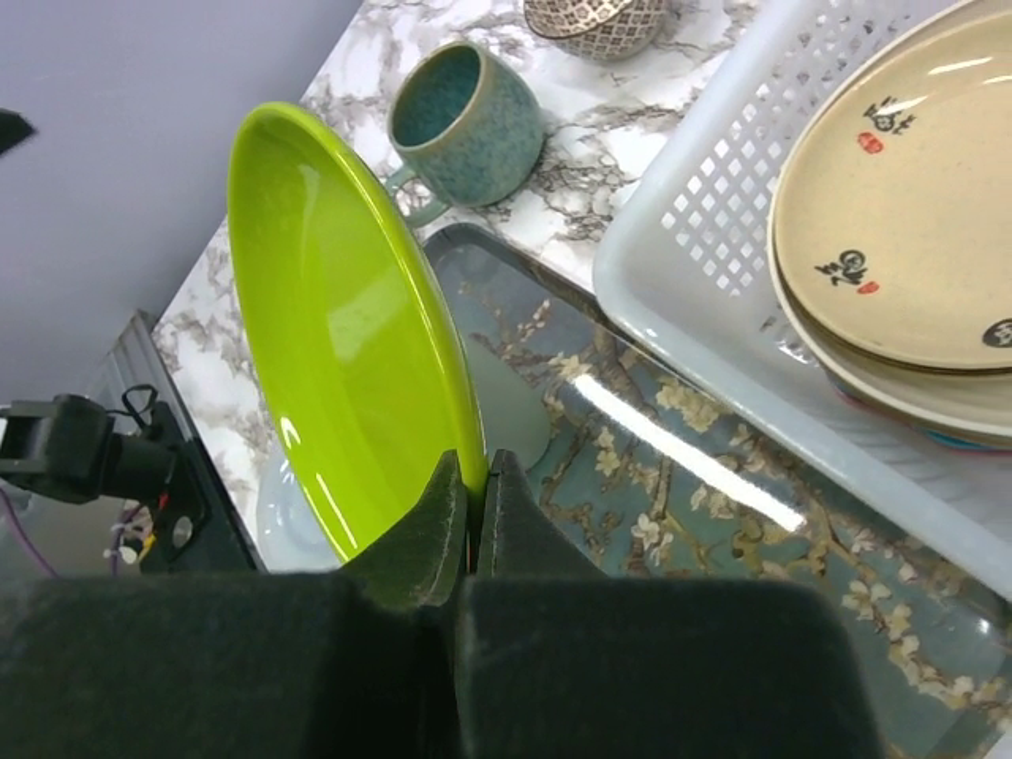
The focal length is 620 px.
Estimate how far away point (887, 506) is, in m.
0.196
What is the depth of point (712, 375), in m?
0.243
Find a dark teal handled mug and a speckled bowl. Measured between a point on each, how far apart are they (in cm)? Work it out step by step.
Dark teal handled mug: at (465, 127), depth ≈ 42.1 cm
Speckled bowl: at (598, 30), depth ≈ 41.0 cm
Difference across the image ≈ 10.8 cm
Depth difference = 42.1 − 41.0 = 1.1 cm
Total distance = √(difference across the image² + depth difference²) = √(10.8² + 1.1²) = 10.9 cm
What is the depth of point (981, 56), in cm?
25.6
